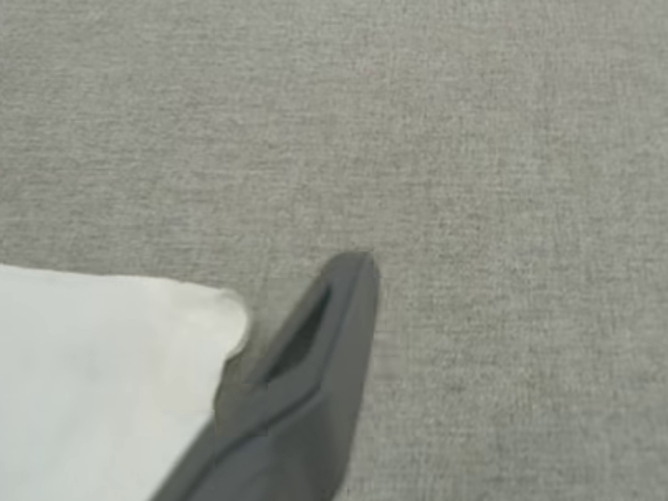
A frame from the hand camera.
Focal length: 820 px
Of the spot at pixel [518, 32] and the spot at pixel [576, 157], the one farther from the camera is the spot at pixel [518, 32].
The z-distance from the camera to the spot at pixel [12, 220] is 23 centimeters.
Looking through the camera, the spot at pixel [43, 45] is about 28 centimeters away.
